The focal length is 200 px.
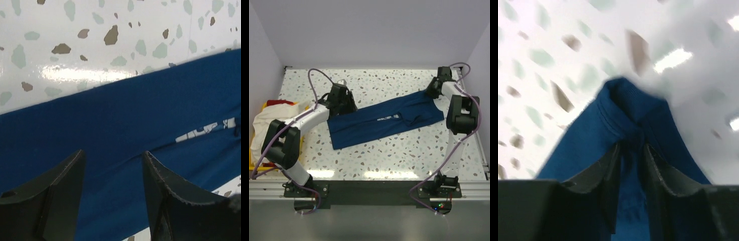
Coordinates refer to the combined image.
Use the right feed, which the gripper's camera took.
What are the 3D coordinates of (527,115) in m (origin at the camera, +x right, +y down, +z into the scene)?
(-0.083, -0.005, 0.186)

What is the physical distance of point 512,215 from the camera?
0.103 feet

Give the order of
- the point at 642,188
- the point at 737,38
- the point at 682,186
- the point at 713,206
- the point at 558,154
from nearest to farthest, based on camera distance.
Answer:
the point at 713,206 < the point at 682,186 < the point at 737,38 < the point at 642,188 < the point at 558,154

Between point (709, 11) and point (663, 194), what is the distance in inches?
4.06

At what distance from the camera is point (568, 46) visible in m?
0.148

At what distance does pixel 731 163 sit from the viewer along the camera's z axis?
0.427 feet

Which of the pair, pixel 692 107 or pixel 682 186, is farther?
pixel 692 107

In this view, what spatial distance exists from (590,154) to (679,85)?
0.089 metres

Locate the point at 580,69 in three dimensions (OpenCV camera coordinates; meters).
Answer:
(-0.028, -0.038, 0.150)

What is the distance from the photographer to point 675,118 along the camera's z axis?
0.135 metres

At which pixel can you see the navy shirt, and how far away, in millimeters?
[589, 141], 160 millimeters

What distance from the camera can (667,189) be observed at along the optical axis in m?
0.062

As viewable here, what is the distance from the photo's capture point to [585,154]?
0.546 feet

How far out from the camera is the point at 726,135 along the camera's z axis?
12.5 centimetres

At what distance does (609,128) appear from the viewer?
0.148 m

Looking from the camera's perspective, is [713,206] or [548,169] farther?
[548,169]

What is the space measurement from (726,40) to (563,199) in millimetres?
117

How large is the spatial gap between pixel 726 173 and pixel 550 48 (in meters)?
0.159
